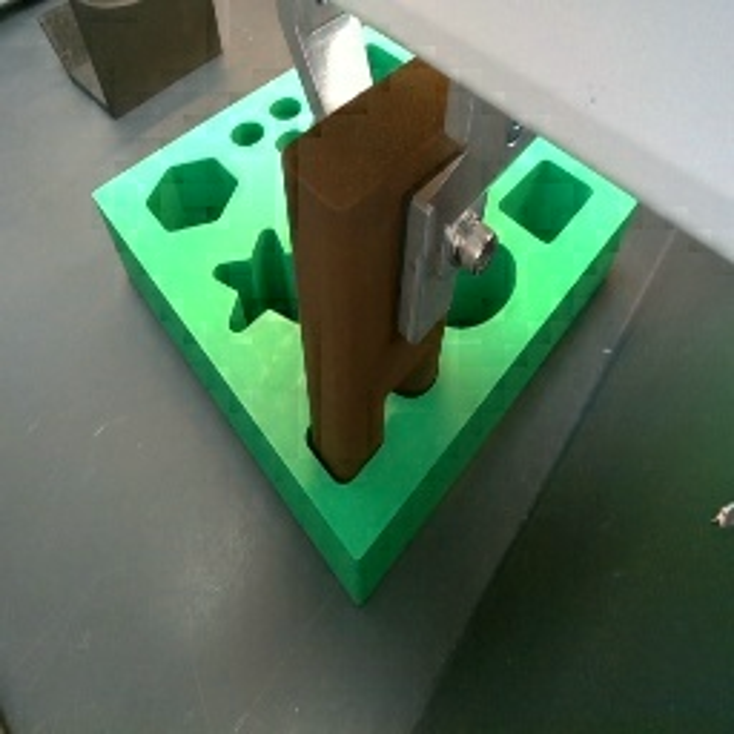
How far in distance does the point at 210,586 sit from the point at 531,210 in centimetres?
25.1

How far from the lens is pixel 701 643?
0.19 m

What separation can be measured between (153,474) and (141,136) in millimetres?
249

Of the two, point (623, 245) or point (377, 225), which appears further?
point (623, 245)

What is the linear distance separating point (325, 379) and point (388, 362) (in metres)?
0.03

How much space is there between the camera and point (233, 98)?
1.317 feet

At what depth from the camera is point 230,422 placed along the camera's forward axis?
0.802 ft

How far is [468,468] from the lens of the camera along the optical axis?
23.3cm

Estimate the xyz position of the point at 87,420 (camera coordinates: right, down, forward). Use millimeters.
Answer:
(-154, 21, 253)

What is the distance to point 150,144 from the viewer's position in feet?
1.22

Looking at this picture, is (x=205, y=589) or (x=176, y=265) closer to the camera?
(x=205, y=589)

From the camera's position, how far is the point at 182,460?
240 mm

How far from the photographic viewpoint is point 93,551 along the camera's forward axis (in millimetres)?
219

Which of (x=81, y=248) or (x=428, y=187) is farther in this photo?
(x=81, y=248)

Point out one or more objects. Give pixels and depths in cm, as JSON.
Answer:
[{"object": "large bright green board", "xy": [173, 316], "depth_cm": 23.5}]

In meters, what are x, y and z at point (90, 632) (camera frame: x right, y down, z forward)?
(-0.122, 0.090, 0.202)

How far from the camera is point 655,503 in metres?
0.22

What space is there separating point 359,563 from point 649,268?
254mm
